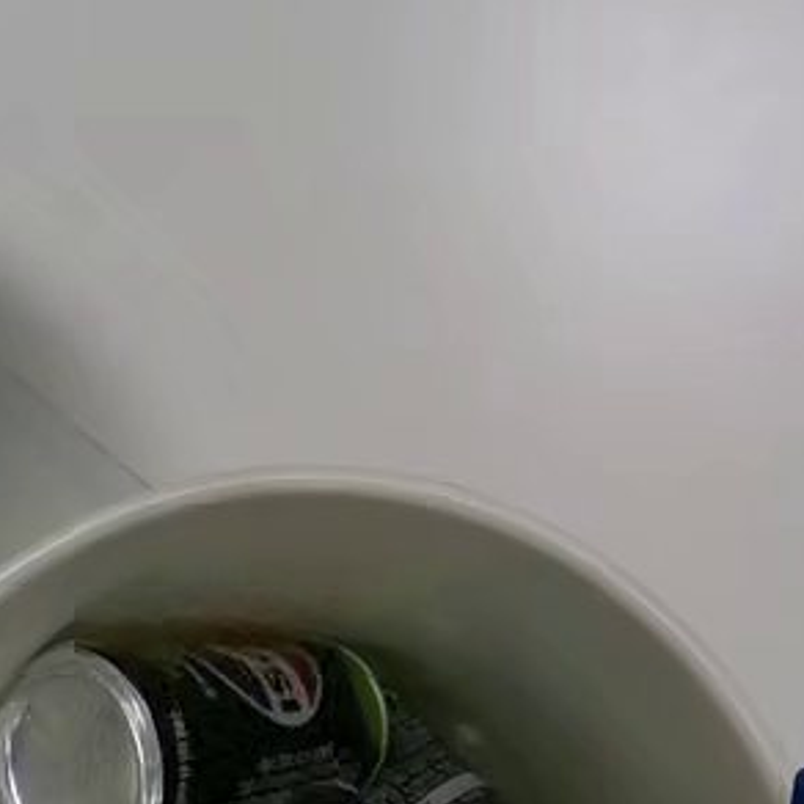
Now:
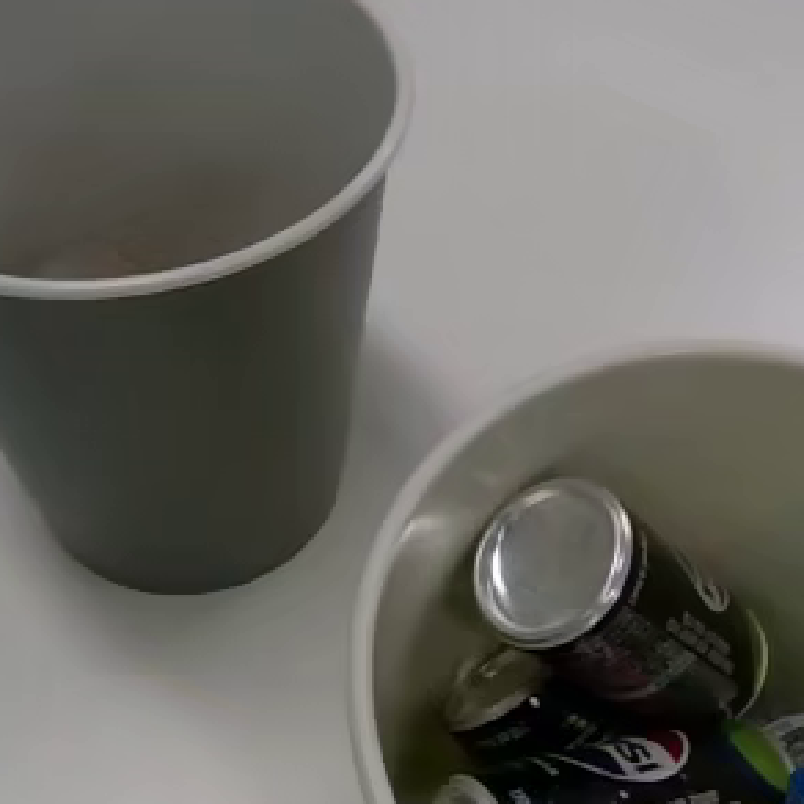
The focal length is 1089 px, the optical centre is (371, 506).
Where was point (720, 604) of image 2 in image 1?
[309, 707]
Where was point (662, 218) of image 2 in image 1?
[307, 22]
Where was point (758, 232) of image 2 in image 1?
[424, 26]
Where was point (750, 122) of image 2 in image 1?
out of view
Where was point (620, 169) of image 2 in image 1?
out of view
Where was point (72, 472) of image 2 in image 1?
out of view
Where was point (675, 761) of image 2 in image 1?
out of view
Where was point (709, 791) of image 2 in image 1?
out of view
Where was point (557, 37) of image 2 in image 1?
out of view
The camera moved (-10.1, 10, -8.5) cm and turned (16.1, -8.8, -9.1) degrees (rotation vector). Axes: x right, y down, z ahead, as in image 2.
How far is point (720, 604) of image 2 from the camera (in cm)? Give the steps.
In image 1: (309, 707)
Lens distortion: small
Corrected for the turn = (309, 707) rotated by (-16.1, 8.8, 9.1) degrees = (419, 1050)
Shift in y = 1050 − 604 = 446 px
Pixels from centre = 1050 − 506 = 544 px
Depth = (focal length × move down − pixels from centre × move ahead) ÷ shift = (1089 × 10 − 544 × (-8.5)) ÷ 446 = (10890 − (-4624)) ÷ 446 = 15514 ÷ 446 = 34.8 cm
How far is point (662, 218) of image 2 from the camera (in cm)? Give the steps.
In image 1: (307, 22)
Lens distortion: small
Corrected for the turn = (307, 22) rotated by (-16.1, 8.8, 9.1) degrees = (522, 362)
Shift in y = 362 − 218 = 144 px
Pixels from centre = 362 − 506 = -144 px
Depth = (focal length × move down − pixels from centre × move ahead) ÷ shift = (1089 × 10 − (-144) × (-8.5)) ÷ 144 = (10890 − 1224) ÷ 144 = 9666 ÷ 144 = 67.1 cm
